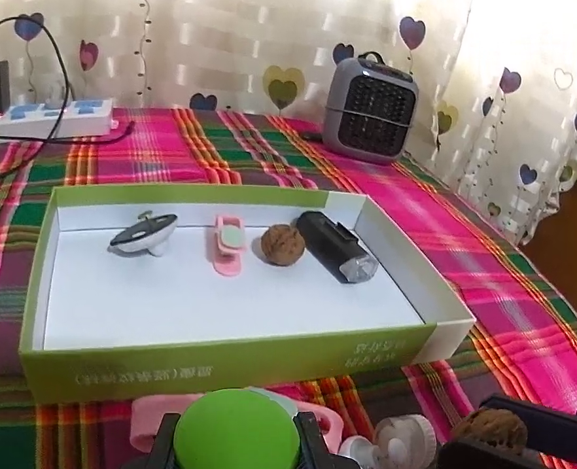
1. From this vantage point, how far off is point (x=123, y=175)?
I'd say 0.338 m.
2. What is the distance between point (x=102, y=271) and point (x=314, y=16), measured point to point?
It's about 0.542 m.
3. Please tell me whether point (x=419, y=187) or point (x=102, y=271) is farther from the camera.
Point (x=419, y=187) is further.
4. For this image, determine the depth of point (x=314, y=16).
I'd say 0.582 m.
